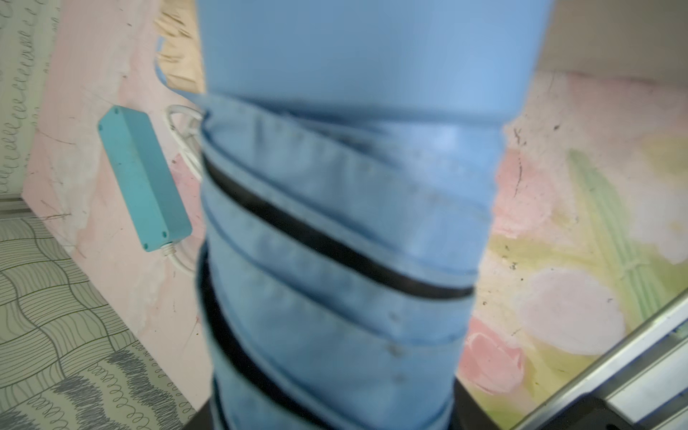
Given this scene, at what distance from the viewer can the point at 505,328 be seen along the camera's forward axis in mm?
195

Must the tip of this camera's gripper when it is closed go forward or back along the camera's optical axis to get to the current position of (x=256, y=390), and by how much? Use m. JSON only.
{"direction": "back", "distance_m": 0.058}

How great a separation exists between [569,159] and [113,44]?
509mm

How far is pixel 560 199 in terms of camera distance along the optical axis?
0.175m

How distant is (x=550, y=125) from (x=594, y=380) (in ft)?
0.587

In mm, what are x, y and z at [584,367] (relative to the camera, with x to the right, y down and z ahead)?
(184, 111, 180)

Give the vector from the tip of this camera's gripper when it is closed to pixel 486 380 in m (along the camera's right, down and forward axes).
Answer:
(0.125, 0.085, 0.108)

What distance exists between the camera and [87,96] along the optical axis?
0.342 m

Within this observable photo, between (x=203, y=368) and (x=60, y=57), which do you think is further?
(x=60, y=57)

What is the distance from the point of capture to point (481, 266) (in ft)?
0.644

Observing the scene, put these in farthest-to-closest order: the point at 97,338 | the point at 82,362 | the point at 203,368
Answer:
the point at 97,338 > the point at 82,362 > the point at 203,368

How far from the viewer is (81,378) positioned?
33.4 cm

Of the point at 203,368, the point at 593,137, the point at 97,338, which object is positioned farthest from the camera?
the point at 97,338

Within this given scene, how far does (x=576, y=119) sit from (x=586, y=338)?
0.149 meters

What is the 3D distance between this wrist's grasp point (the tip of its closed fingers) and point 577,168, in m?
0.200

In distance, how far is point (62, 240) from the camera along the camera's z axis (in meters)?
0.399

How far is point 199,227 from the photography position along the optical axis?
0.296m

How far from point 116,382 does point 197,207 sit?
0.288 m

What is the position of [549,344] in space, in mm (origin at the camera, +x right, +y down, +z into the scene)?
(162, 98, 186)

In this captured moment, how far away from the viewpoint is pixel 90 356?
35.7 cm

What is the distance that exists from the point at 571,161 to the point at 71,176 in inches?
24.16

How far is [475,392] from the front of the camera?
0.208 meters

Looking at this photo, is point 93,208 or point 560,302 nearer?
point 560,302

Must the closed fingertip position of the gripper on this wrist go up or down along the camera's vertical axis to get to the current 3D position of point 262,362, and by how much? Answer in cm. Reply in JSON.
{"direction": "up", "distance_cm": 2.8}

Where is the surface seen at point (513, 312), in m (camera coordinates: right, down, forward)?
(0.139, 0.077, 0.192)

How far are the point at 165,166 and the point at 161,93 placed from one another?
0.082m

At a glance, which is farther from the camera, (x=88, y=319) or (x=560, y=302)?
(x=88, y=319)
